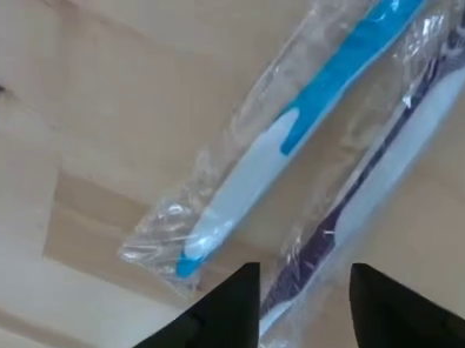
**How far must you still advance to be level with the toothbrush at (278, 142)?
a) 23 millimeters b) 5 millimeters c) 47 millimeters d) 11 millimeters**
a

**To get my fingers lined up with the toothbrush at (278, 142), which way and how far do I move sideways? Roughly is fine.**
8 millimeters to the left

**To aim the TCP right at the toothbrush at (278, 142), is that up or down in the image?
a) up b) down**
a

